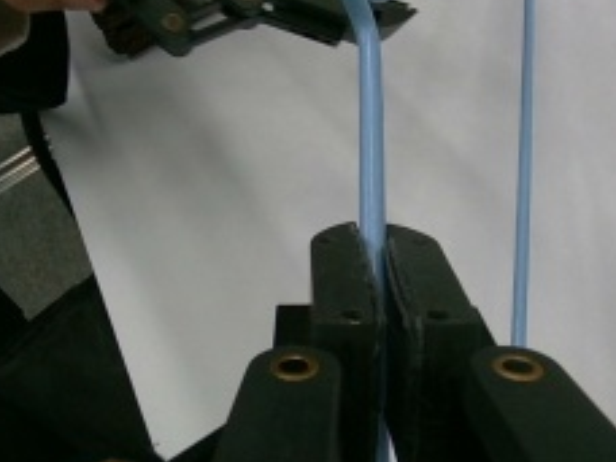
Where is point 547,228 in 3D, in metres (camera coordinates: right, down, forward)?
(0.092, -0.001, 0.224)

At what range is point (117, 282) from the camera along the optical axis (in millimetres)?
271

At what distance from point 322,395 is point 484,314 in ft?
0.531

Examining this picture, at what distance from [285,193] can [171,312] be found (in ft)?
0.239

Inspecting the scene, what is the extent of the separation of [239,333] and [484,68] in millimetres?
165

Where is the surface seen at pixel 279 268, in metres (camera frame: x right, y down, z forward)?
(-0.012, 0.016, 0.249)

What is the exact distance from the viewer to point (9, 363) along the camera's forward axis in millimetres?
414

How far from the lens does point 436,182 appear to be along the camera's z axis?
249mm

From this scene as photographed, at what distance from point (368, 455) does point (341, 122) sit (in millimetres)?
221

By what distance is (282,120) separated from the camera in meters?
0.295

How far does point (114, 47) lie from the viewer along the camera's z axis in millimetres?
355

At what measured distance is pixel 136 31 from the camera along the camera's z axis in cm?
34.8

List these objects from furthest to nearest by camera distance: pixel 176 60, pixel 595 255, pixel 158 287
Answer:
pixel 176 60 > pixel 158 287 > pixel 595 255

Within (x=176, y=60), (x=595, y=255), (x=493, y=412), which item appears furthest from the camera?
(x=176, y=60)

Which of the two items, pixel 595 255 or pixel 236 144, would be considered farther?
pixel 236 144

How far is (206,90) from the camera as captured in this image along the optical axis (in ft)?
1.062

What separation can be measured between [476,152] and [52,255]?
3.709 feet

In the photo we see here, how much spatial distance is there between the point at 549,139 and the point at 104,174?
22.0 cm

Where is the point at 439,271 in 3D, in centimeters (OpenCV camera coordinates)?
(2.0, 0.6, 8.9)

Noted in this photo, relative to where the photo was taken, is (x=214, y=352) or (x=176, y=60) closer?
(x=214, y=352)

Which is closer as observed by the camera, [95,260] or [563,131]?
[563,131]

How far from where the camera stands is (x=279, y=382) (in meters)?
0.068

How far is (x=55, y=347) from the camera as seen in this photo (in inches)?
16.08
